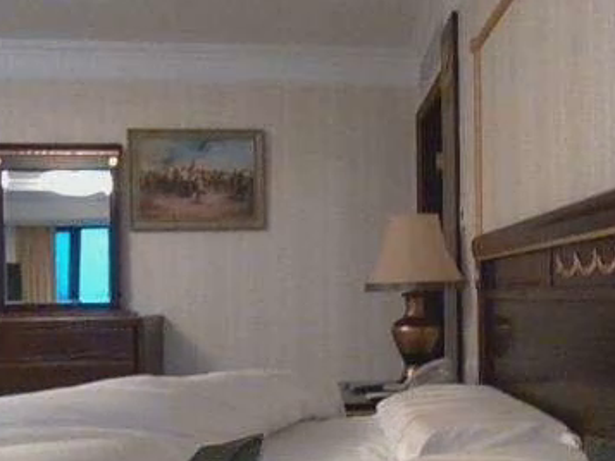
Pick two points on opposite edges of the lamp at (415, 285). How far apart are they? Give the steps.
Physical size ≈ 56.5 cm
Opposite edges: (389, 221), (439, 344)
Size in the image = √((439 - 389)² + (344 - 221)²) = 133 px
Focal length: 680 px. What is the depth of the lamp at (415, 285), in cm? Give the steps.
Depth = focal length × physical size / size in the image = 680 × 56.5 / 133 = 288.9 cm
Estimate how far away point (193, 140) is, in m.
3.989
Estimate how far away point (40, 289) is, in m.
3.852
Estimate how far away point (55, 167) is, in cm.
386.2
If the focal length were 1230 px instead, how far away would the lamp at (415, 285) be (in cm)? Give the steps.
Depth = focal length × physical size / size in the image = 1230 × 56.5 / 133 = 522.5 cm
